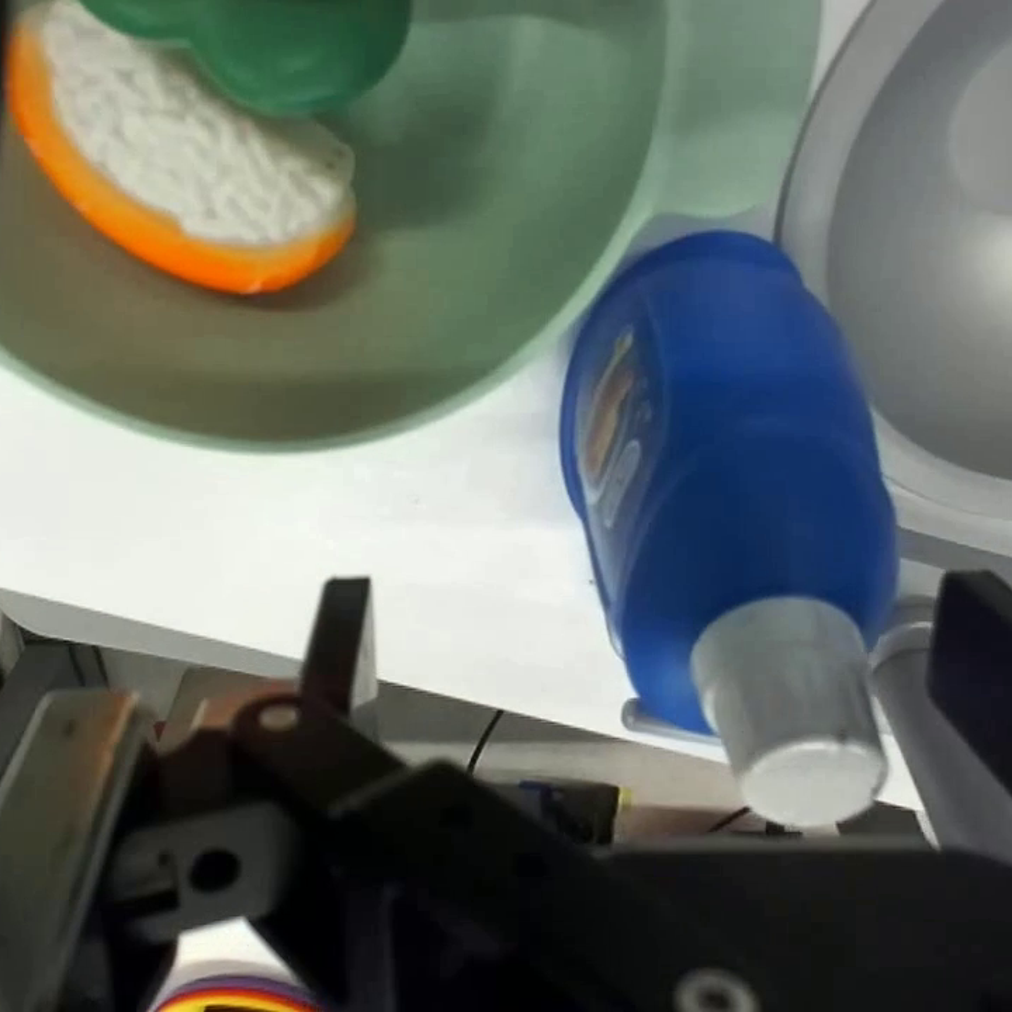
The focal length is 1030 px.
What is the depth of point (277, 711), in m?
0.115
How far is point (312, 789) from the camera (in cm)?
10.0
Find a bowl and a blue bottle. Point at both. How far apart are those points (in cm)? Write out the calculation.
Bowl: at (569, 117), depth ≈ 16.5 cm
Blue bottle: at (720, 458), depth ≈ 17.6 cm
Difference across the image ≈ 6.0 cm
Depth difference = 17.6 − 16.5 = 1.1 cm
Total distance = √(difference across the image² + depth difference²) = √(6.0² + 1.1²) = 6.1 cm
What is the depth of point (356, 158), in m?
0.188
